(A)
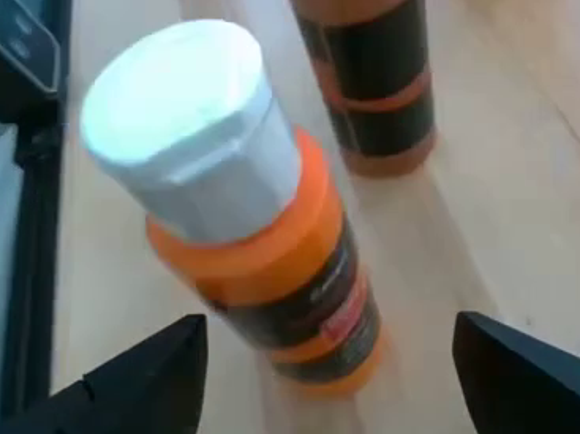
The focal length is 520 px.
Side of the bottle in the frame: left.
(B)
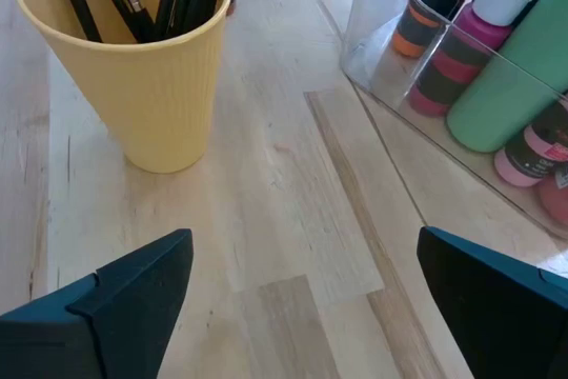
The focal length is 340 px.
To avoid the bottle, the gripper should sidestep left.
